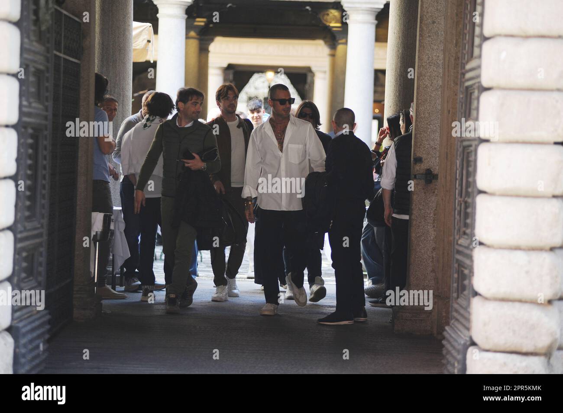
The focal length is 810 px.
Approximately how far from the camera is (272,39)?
24922 mm

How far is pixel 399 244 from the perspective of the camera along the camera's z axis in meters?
6.48

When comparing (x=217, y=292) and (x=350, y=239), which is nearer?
(x=350, y=239)

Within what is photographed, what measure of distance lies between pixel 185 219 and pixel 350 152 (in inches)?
54.7

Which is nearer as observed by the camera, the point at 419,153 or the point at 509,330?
the point at 509,330

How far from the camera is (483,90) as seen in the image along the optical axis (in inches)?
166

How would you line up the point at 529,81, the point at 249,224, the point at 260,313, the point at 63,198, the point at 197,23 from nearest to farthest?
the point at 529,81, the point at 63,198, the point at 260,313, the point at 249,224, the point at 197,23

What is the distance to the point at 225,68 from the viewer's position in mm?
26469

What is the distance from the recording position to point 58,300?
5535 mm

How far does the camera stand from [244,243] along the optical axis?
24.1 ft

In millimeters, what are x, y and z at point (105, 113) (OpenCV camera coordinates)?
(-1418, -745, 6520)

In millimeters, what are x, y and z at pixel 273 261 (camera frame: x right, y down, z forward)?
(-61, 445, 6516)

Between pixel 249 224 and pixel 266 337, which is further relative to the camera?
pixel 249 224

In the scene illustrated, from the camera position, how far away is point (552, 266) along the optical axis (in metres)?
4.12

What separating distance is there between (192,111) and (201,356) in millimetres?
2254

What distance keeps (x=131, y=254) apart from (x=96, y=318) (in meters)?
1.55

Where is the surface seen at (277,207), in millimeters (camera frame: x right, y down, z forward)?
(-29, 10, 6430)

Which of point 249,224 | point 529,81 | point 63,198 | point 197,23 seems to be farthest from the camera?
point 197,23

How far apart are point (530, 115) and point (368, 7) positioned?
12828 millimetres

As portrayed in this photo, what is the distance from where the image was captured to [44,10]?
465cm

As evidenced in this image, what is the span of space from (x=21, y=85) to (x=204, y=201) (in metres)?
2.29

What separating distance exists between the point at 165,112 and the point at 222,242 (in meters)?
1.30

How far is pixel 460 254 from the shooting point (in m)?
4.80
